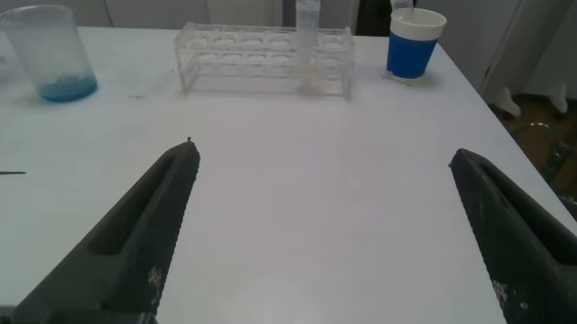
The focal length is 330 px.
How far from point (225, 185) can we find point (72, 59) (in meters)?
0.29

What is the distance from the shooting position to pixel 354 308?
9.71 inches

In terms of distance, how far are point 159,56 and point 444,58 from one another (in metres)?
0.49

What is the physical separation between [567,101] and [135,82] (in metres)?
2.18

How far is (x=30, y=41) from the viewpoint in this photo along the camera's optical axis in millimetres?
401

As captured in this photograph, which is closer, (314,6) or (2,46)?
(314,6)

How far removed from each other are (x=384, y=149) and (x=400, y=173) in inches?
1.63

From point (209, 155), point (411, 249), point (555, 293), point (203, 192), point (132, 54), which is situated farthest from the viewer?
point (132, 54)

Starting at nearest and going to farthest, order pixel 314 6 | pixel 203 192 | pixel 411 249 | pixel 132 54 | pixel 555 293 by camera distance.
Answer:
pixel 555 293 < pixel 411 249 < pixel 203 192 < pixel 314 6 < pixel 132 54

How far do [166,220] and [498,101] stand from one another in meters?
1.99

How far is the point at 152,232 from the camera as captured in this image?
0.08 meters

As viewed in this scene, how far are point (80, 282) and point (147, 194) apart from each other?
0.03 metres

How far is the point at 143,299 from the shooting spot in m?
0.08

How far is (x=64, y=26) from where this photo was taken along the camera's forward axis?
0.42m

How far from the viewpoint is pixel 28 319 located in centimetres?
5.8

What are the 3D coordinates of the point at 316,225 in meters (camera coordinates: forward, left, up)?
(0.305, -0.026, -0.059)

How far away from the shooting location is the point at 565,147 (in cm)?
99.5

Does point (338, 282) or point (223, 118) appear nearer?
point (338, 282)

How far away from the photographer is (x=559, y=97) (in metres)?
1.72

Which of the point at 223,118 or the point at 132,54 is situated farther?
the point at 132,54

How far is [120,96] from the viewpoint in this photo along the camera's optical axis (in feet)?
1.55

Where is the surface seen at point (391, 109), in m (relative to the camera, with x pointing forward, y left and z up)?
(0.453, -0.141, 0.071)

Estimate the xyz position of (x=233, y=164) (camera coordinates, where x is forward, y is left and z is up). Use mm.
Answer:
(366, 60, -2)
